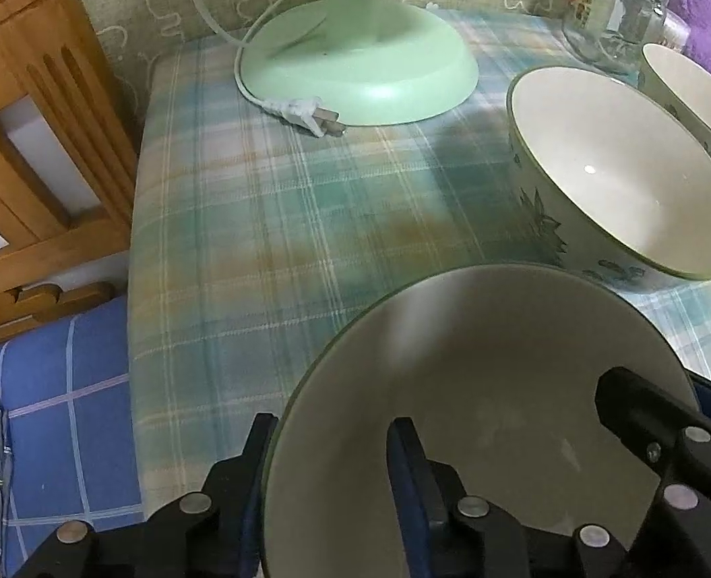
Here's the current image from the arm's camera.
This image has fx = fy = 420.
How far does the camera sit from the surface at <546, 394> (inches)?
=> 4.6
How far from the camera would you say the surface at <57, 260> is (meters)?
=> 0.459
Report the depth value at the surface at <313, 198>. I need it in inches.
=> 8.3
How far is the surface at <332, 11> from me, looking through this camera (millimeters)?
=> 227
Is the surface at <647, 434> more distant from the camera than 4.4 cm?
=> Yes.
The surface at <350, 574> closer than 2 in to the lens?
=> No.
